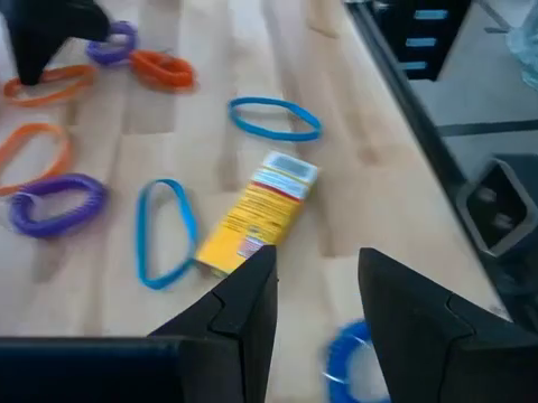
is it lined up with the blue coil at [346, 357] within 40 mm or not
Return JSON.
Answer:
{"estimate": false}
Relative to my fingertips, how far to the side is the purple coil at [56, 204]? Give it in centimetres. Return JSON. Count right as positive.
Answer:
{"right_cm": -15.5}
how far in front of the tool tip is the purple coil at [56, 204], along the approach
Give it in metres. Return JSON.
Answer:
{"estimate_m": 0.117}
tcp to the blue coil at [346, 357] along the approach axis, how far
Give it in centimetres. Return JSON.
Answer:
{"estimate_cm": 4.2}
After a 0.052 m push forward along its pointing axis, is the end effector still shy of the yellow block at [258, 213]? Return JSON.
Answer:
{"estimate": true}
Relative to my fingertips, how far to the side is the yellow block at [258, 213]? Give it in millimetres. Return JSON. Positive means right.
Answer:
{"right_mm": -26}
